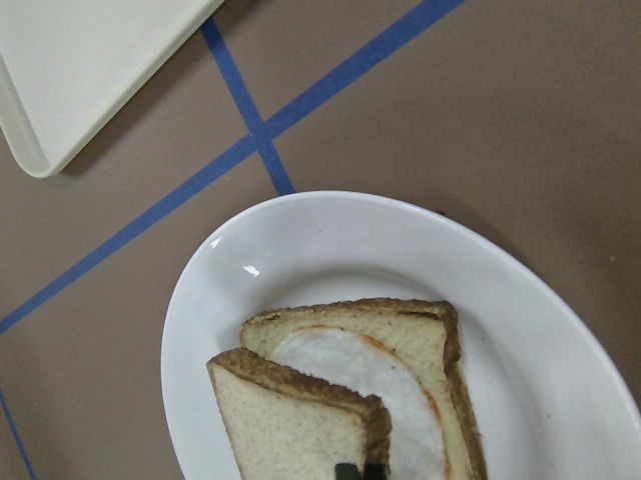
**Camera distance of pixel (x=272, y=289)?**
That's 22.4 centimetres.

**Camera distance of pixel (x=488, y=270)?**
That's 15.7 centimetres.

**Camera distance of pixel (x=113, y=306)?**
That's 32.3 centimetres.

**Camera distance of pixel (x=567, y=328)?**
That's 14.5 centimetres.

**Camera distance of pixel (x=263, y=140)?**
That's 23.5 centimetres.

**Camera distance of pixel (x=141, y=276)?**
That's 30.2 centimetres.

